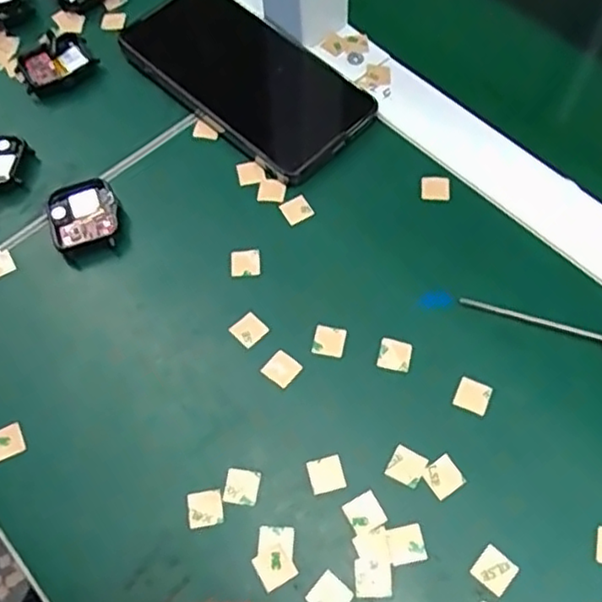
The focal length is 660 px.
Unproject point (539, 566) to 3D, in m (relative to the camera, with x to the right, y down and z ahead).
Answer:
(0.102, 0.114, 0.286)

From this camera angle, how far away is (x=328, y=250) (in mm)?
366

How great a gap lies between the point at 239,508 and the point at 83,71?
0.971 ft

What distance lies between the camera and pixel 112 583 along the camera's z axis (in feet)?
0.961

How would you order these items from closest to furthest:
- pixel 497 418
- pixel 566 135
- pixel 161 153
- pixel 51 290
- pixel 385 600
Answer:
pixel 385 600 < pixel 497 418 < pixel 51 290 < pixel 161 153 < pixel 566 135

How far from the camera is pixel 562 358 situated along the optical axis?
0.327m

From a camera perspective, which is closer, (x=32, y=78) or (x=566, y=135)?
(x=32, y=78)

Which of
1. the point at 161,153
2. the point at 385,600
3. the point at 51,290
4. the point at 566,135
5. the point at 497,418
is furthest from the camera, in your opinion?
the point at 566,135

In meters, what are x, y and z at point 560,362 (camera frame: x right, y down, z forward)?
(0.127, 0.030, 0.326)

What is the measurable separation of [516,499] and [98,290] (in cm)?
23.8

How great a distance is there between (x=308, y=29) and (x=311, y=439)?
25.8 cm

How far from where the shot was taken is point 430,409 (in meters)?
0.321

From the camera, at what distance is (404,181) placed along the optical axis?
1.249 ft

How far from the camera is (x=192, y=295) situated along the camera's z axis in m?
0.357

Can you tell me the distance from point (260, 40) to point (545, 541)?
349mm

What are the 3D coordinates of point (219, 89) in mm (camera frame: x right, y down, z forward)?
(-57, -147, 462)

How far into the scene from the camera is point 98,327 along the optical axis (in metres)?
0.354

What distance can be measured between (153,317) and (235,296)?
0.147ft

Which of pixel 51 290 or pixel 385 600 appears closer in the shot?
pixel 385 600

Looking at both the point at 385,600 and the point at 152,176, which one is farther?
the point at 152,176

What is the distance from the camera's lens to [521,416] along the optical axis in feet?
1.039

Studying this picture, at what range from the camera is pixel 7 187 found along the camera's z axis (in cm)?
38.8

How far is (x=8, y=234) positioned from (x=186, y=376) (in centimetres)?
13.9
